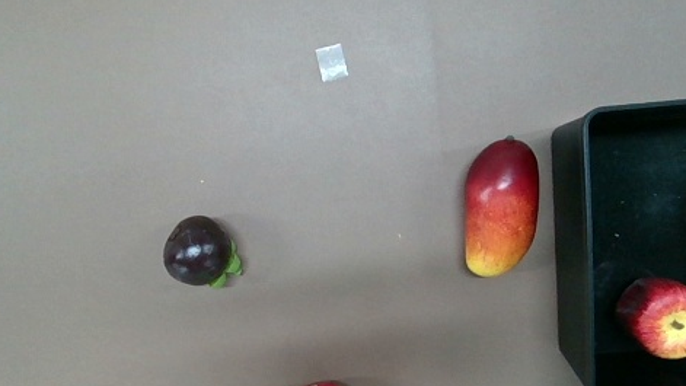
The camera is separated from the dark purple fruit by 48.5 cm.
The dark purple fruit is approximately 6.1 cm in width.
